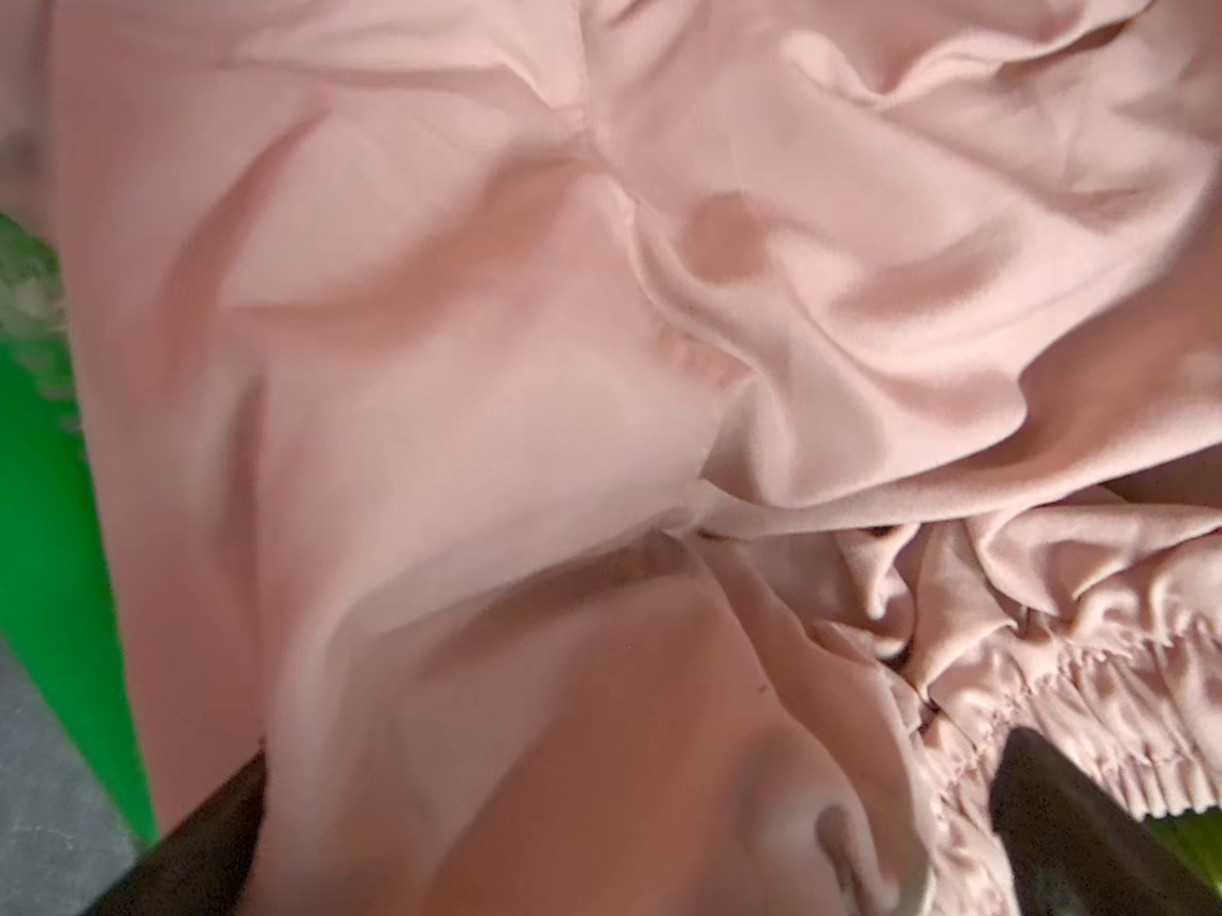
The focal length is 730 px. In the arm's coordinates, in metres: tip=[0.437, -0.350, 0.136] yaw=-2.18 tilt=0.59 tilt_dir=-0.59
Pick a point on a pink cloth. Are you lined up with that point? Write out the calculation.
Pink cloth: at (828, 304)
Going straight down, the gripper lands at: (646, 780)
Error right in the picture ≈ 0.031 m
Error up in the picture ≈ 0.063 m
Picture right, in the arm's axes = (cos(yaw), sin(yaw)) = (cos(-2.18), sin(-2.18)) = (-0.572, -0.820)
Picture up, in the arm's axes = (-sin(yaw), cos(yaw)) = (0.820, -0.572)
Move = error right × picture right + error up × picture up = 0.031 × (-0.572, -0.820) + 0.063 × (0.820, -0.572) = (0.034, -0.061) m
New position = tip + move = (0.437, -0.350) + (0.034, -0.061) = (0.471, -0.411) m
Length of the move = √(0.034² + (-0.061)²) = 0.070 m
Lined up (within 0.02 m)? 0.070 ≥ 0.02, so no
